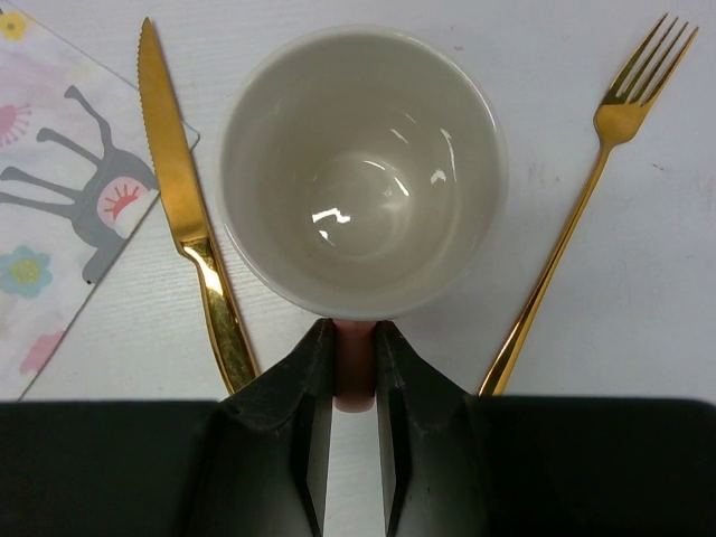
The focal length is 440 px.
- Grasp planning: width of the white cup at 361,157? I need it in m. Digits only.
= 0.079
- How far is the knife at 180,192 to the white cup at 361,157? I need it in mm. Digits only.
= 103
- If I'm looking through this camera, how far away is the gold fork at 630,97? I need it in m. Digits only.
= 0.221
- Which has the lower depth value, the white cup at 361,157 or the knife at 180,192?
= white cup
